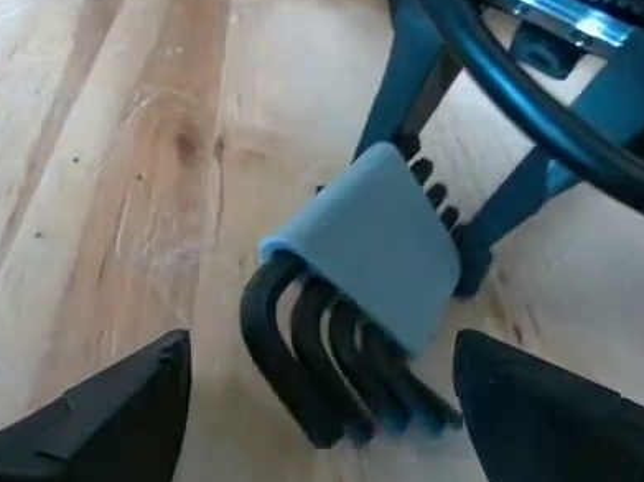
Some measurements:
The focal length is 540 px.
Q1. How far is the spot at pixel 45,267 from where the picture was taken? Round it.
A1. 11 cm

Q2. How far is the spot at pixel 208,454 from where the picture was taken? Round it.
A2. 10 cm

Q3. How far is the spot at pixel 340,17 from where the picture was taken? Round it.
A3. 27 cm

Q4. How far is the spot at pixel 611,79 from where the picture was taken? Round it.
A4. 13 cm

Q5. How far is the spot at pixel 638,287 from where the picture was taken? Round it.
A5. 19 cm

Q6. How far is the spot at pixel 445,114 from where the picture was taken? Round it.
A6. 23 cm

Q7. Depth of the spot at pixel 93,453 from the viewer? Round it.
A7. 6 cm

